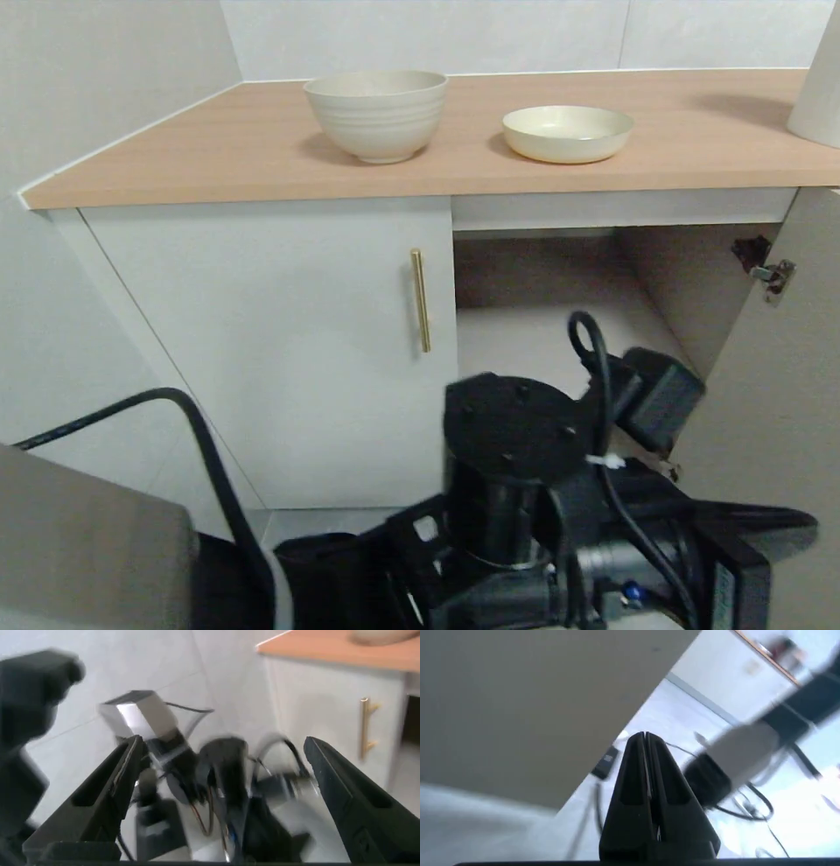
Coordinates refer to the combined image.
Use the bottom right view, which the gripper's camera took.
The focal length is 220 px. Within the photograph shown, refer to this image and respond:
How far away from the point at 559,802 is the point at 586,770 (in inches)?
5.88

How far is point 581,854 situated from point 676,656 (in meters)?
0.697

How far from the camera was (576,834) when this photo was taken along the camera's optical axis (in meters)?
0.776

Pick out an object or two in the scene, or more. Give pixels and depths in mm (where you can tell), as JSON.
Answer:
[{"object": "open cabinet door", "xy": [538, 702], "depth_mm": 349}, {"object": "floor", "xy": [748, 801]}]

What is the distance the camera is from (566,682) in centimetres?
33.2

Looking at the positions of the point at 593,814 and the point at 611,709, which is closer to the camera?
the point at 611,709

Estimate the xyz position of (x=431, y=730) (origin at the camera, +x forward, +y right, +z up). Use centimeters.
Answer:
(36.9, -34.4, 3.5)

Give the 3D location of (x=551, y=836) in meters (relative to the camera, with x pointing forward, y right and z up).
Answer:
(0.717, -0.263, -0.289)

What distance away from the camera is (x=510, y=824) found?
66.3 centimetres

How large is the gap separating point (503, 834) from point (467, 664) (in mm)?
525

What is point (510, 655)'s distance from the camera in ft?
0.953

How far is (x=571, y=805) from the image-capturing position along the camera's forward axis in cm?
83.1

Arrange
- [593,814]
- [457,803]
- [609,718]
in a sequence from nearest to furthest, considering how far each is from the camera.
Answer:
[609,718]
[457,803]
[593,814]

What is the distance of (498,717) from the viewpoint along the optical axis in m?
0.362

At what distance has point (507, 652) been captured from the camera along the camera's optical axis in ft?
0.945

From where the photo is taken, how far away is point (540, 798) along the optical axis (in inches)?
21.43

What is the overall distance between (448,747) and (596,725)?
27.9 cm

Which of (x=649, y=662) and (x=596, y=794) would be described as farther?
(x=596, y=794)
